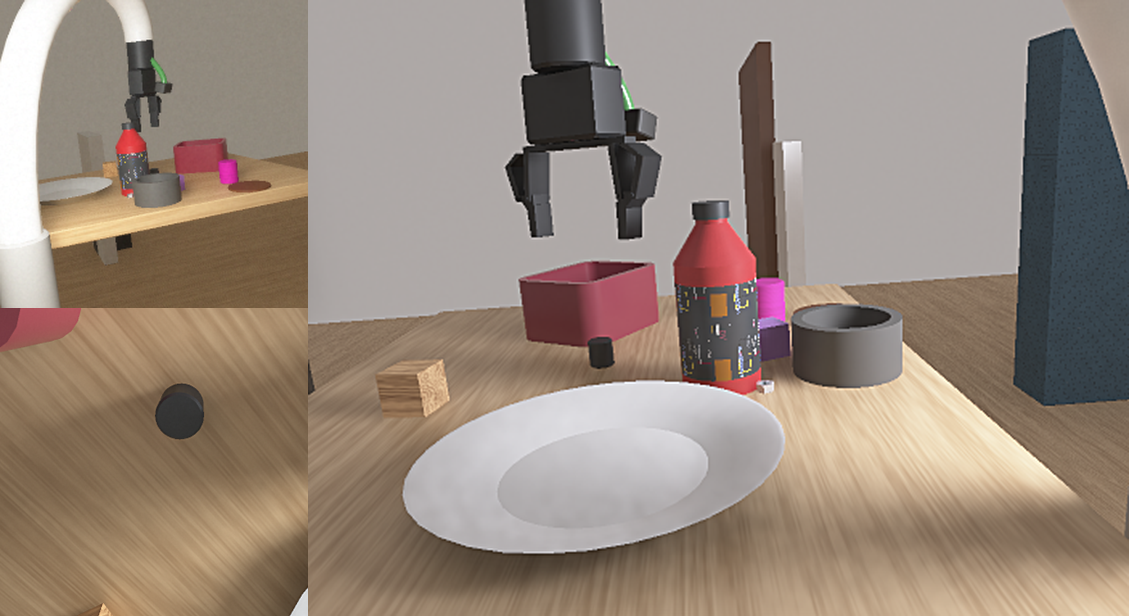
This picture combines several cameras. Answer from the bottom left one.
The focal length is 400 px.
In the gripper's own coordinates, how far up or down is the cylinder from its approach axis?
Answer:
1.4 centimeters up relative to the gripper axis.
Would the cylinder remain out ahead of the end effector after it moves 6 centimeters forward?
Answer:
Yes
